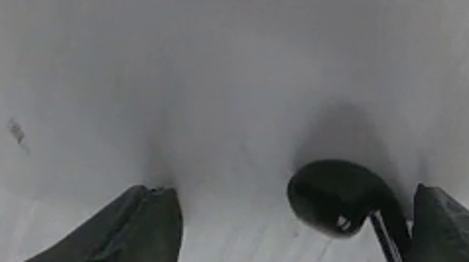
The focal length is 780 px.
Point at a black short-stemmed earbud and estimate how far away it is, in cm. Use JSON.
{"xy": [334, 194], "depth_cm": 14.4}
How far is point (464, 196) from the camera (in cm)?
15.0
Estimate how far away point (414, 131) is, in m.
0.145
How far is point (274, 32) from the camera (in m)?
0.138
